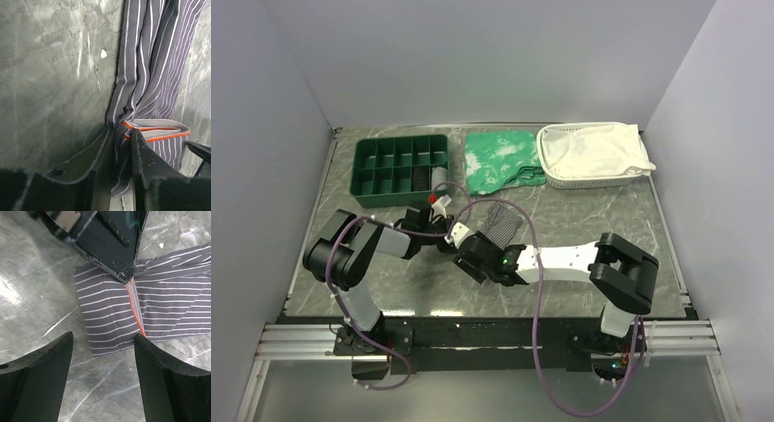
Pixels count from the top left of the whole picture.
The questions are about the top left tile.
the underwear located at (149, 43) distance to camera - 15 cm.
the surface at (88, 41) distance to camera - 12 cm.
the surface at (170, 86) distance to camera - 19 cm.
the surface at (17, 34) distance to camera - 9 cm.
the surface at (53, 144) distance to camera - 12 cm.
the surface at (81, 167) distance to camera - 8 cm.
